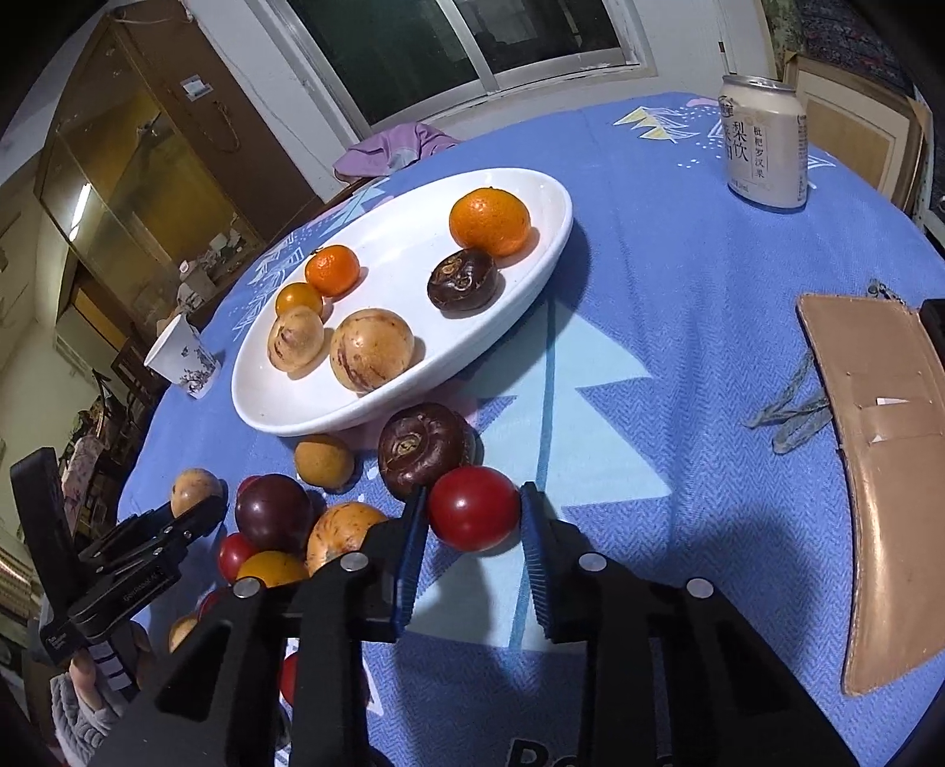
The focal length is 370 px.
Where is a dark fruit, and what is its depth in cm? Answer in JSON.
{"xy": [424, 441], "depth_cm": 13.8}
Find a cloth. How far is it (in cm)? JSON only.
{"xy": [618, 395], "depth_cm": 13.7}
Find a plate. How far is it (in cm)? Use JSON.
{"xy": [401, 238], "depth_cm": 29.2}
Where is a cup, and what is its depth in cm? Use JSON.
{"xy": [178, 355], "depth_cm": 29.5}
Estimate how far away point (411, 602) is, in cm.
7.7
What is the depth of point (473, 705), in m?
0.091
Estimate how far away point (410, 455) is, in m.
0.138
